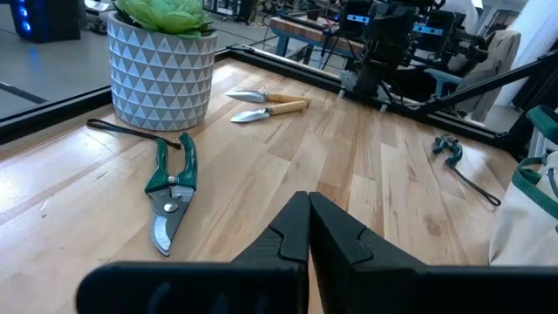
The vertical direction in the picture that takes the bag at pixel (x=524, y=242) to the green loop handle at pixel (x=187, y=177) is up.
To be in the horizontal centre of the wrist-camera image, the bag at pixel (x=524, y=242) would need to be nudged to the left.
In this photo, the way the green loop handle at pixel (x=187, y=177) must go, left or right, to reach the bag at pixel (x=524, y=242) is right.
